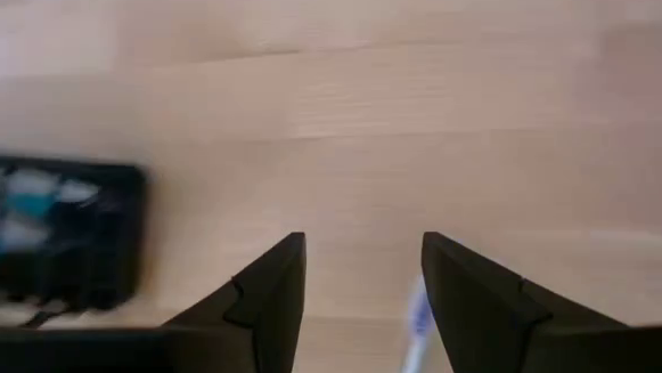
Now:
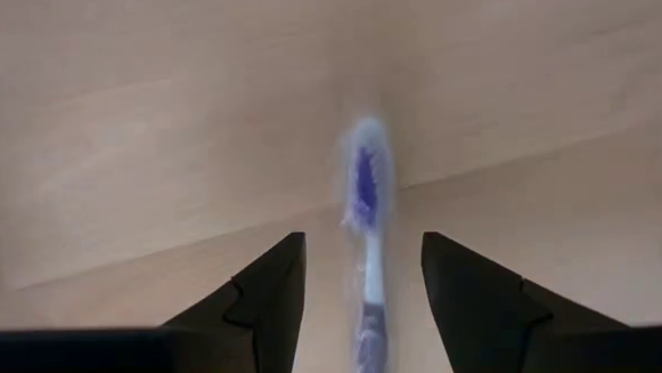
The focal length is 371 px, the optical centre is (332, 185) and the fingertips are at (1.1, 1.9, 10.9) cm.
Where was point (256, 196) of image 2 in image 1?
[357, 296]
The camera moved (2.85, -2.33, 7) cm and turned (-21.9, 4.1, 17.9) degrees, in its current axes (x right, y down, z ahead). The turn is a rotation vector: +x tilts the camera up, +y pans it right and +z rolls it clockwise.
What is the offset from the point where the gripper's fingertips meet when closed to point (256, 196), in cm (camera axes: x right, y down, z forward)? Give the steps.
Same point in image 1: (357, 296)
Lens distortion: small
With the camera's turn undone = (357, 296) rotated by (21.9, -4.1, -17.9) degrees = (340, 145)
Shift in x = 340 - 256 = 84 px
Pixels from centre = 340 - 332 = 8 px
Depth = (focal length * move right - pixels from centre * move ahead) / shift = (371 * 2.85 - 8 * 7) / 84 = (1057.35 - 56) / 84 = 1001.35 / 84 = 11.9 cm
Right of the camera = (x - centre x) * depth / focal length = (256 - 332) * 11.9 / 371 = -2.4 cm
Down from the camera = (y - centre y) * depth / focal length = (196 - 185) * 11.9 / 371 = 0.4 cm
Offset = (right, down, depth) - fingertips = (-2.4, 0.4, 11.9) - (1.1, 1.9, 10.9) = (-3.5, -1.5, 1.0) cm
Between the fingers? maybe
